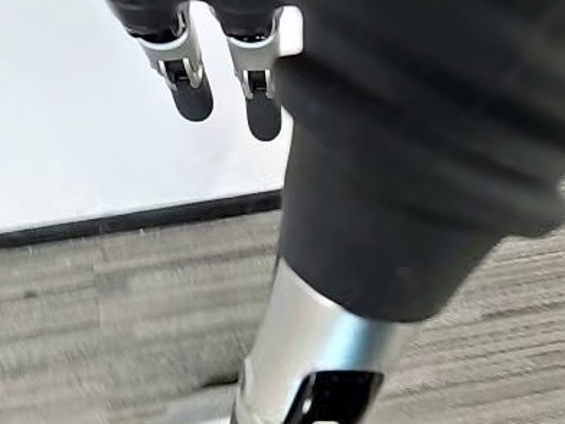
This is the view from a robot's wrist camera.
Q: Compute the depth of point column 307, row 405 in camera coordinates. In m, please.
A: 0.089
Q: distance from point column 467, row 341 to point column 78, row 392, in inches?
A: 19.4
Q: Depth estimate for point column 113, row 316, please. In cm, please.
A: 56.9
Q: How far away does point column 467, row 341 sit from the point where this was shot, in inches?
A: 22.4
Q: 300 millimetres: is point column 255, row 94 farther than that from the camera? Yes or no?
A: No.
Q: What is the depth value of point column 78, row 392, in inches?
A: 21.5
